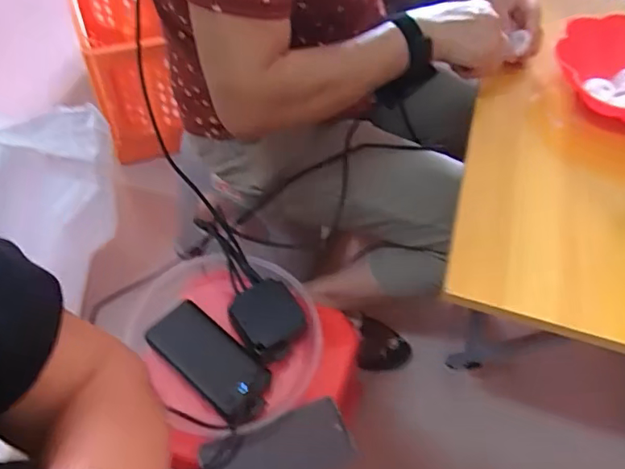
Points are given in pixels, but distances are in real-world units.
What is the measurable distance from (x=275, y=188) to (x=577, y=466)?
28.89 inches

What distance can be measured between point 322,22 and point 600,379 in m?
0.680

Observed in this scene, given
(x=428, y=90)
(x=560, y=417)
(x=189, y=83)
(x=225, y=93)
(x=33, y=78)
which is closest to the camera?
(x=225, y=93)

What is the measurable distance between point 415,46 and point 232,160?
265 millimetres

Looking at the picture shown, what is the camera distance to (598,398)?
33.18 inches

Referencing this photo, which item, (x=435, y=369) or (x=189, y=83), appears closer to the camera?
(x=189, y=83)

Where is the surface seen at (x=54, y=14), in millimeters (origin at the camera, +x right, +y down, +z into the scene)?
(-725, -618, 1458)

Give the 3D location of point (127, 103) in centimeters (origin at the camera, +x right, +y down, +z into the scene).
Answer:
(-35.5, -25.1, 99.6)

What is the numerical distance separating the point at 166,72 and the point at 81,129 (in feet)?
1.002

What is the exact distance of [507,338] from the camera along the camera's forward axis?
2.758 ft

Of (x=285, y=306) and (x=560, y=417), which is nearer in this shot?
(x=285, y=306)

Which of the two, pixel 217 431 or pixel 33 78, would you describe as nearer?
pixel 217 431

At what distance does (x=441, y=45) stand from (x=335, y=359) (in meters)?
0.422

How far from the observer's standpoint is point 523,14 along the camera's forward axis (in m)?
0.650

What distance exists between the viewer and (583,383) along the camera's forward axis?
2.739 feet

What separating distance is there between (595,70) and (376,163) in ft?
0.982

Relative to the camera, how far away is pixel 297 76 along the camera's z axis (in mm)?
491

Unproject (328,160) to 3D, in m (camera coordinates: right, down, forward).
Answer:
(0.020, -0.093, 0.658)

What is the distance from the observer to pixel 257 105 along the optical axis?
496 mm

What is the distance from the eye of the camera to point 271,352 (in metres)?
0.614

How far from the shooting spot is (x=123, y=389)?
0.281 meters

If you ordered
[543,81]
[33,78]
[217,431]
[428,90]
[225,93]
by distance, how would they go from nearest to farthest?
[225,93] → [217,431] → [543,81] → [428,90] → [33,78]

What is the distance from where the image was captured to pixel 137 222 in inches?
43.38
